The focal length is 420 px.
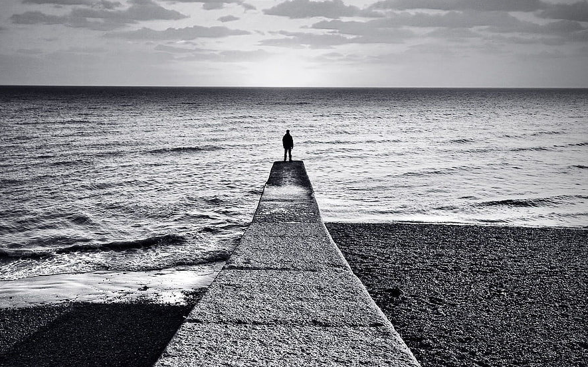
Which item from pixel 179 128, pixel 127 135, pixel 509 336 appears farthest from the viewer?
pixel 179 128

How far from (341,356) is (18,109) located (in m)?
78.5

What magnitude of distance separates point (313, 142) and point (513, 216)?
22375 millimetres

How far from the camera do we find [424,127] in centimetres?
4914

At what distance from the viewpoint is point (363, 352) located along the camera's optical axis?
439cm

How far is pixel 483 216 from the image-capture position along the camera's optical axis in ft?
48.1

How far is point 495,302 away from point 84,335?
646 centimetres

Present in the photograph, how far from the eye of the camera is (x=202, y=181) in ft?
66.3

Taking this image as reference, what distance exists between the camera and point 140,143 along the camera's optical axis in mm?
33034

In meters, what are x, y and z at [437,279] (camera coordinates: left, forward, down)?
(-2.63, 7.73, 1.77)

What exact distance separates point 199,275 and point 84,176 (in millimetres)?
14106

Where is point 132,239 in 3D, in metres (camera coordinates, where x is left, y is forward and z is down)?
(4.59, 11.84, 1.60)

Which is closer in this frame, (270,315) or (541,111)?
(270,315)

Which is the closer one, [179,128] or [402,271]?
[402,271]

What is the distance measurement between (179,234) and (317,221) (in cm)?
482

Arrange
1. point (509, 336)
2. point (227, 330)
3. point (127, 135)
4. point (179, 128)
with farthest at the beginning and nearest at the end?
point (179, 128), point (127, 135), point (509, 336), point (227, 330)

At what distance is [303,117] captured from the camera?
64.4m

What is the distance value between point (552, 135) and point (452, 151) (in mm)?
16547

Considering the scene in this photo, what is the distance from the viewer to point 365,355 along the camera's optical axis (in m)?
4.34

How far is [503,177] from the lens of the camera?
845 inches

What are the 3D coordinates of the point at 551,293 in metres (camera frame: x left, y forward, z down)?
(-4.35, 7.16, 1.87)

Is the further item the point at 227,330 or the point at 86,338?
the point at 86,338

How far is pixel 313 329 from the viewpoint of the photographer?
481cm
